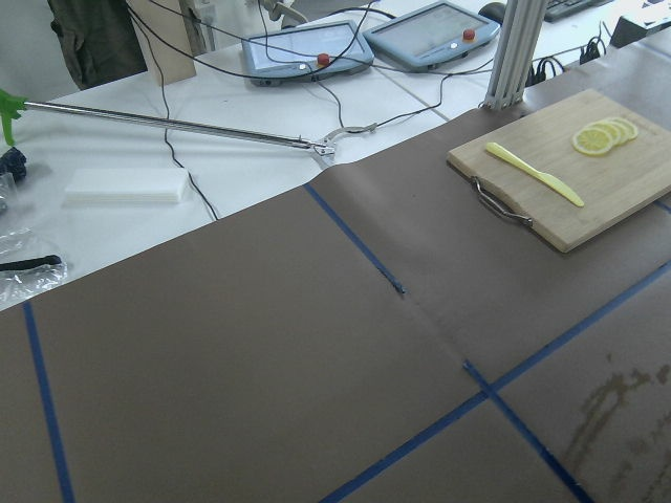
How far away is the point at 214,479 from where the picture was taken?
46.4 cm

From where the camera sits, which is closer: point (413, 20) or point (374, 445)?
point (374, 445)

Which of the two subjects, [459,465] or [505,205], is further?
[505,205]

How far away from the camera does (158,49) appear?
107.5 centimetres

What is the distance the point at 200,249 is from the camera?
25.85 inches

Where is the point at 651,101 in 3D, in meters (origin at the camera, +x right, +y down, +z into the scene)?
(0.563, -0.273, 0.864)

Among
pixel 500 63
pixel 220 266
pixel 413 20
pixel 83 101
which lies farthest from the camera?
pixel 413 20

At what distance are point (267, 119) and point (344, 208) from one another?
427mm

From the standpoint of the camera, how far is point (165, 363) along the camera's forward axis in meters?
0.546

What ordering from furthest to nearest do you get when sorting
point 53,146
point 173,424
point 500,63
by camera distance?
point 53,146 > point 500,63 > point 173,424

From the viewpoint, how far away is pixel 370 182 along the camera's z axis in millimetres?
738

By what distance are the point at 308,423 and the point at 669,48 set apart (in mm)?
1042

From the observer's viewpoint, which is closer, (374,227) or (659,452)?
(659,452)

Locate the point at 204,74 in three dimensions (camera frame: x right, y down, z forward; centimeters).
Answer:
(-31.3, -43.0, 116.7)

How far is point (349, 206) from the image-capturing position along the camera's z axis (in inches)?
27.72

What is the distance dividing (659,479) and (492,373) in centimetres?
17.4

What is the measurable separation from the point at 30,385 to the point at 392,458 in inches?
15.63

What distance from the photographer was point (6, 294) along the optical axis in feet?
2.336

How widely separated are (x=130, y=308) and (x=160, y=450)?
0.615 ft

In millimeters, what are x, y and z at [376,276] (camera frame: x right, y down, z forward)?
(52, 28, 620)

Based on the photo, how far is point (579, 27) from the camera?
1.267 m

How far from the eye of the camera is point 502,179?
2.325 feet

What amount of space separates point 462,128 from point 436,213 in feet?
0.676
